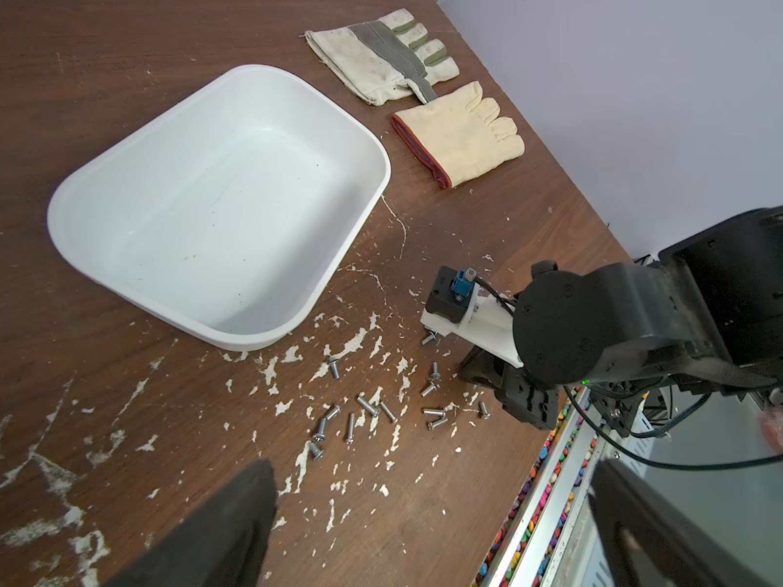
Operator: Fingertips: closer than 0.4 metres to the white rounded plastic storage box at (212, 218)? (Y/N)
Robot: Y
